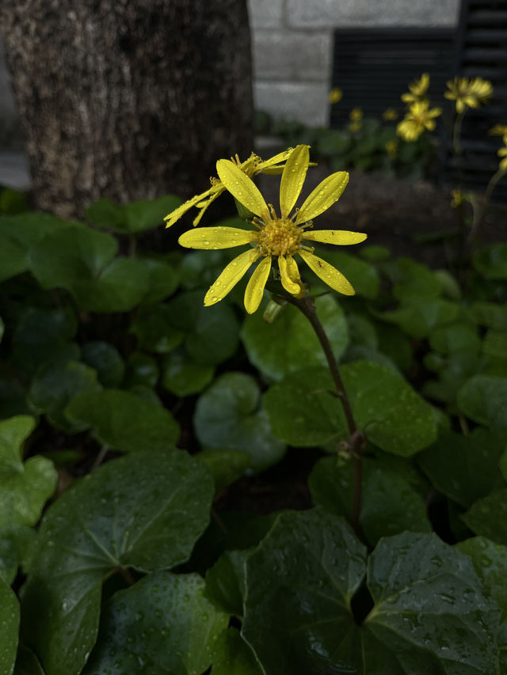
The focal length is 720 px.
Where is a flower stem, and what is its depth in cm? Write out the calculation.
Location: (343, 398)
Edges: (310, 298), (360, 533)
Apparent span = √((360 − 310)² + (533 − 298)²) = 240 px
Physical span ≈ 8.4 cm
Distance from the camera = focal length × physical span ÷ apparent span = 720 × 8.4 ÷ 240 = 25.2 cm
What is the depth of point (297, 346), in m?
0.36
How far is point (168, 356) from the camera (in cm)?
39.6
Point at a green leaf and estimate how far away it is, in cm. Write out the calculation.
Location: (367, 403)
Edges: (264, 400), (432, 416)
Apparent span = √((432 − 264)² + (416 − 400)²) = 169 px
Physical span ≈ 7.2 cm
Distance from the camera = focal length × physical span ÷ apparent span = 720 × 7.2 ÷ 169 = 30.7 cm
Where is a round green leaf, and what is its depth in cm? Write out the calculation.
Location: (302, 591)
Edges: (283, 673), (321, 510)
Apparent span = √((321 − 283)² + (673 − 510)²) = 167 px
Physical span ≈ 5.5 cm
Distance from the camera = focal length × physical span ÷ apparent span = 720 × 5.5 ÷ 167 = 23.7 cm
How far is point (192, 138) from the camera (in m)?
0.42
